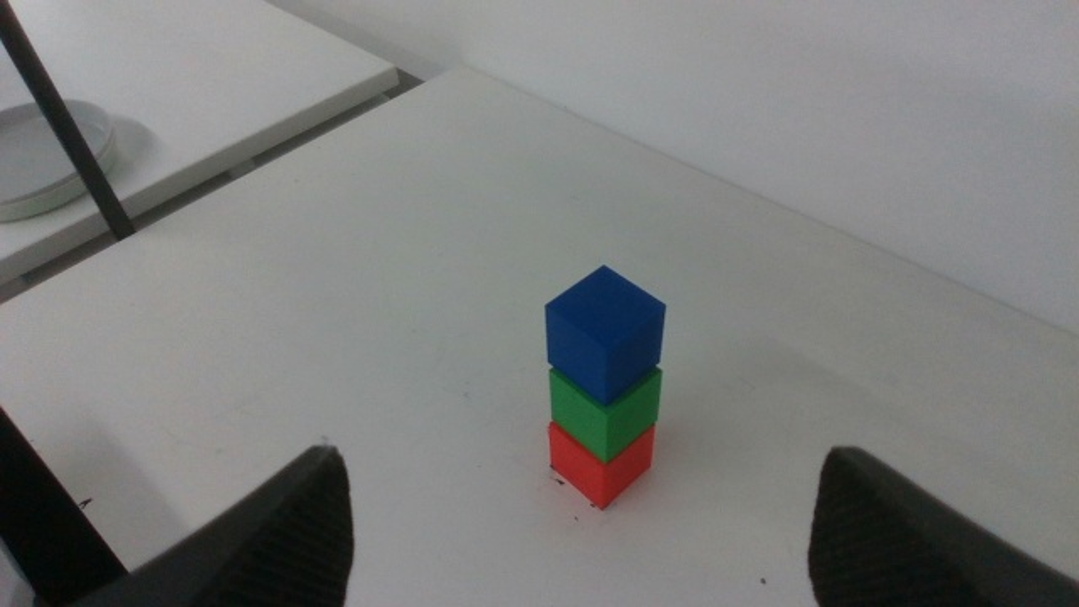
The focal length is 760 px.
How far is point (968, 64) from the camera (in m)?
0.549
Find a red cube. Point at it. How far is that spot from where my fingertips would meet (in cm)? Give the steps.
Where the fingertips would meet: at (582, 505), depth ≈ 11.9 cm
Red cube: at (601, 479), depth ≈ 48.7 cm
Forward = object depth − fingertip depth = 48.7 − 11.9 = 36.8 cm
Right of the fingertips ≈ 3.2 cm
Down from the fingertips ≈ 8.2 cm
Distance = √(forward² + right² + down²) = √(36.8² + 3.2² + 8.2²) = 37.8 cm
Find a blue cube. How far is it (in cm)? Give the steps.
Location: (604, 317)
Edge pixels: (558, 295), (650, 369)
Span in pixels = √((650 − 558)² + (369 − 295)²) = 118 px
Real span ≈ 6.9 cm
Depth = focal length × real span / span in pixels = 760 × 6.9 / 118 = 44.4 cm
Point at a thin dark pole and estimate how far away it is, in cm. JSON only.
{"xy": [17, 42], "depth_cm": 56.0}
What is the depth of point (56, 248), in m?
0.723
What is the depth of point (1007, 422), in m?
0.551
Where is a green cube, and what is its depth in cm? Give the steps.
Location: (604, 427)
Edge pixels: (554, 416), (657, 415)
Span in pixels = √((657 − 554)² + (416 − 415)²) = 103 px
Real span ≈ 6.5 cm
Depth = focal length × real span / span in pixels = 760 × 6.5 / 103 = 48.0 cm
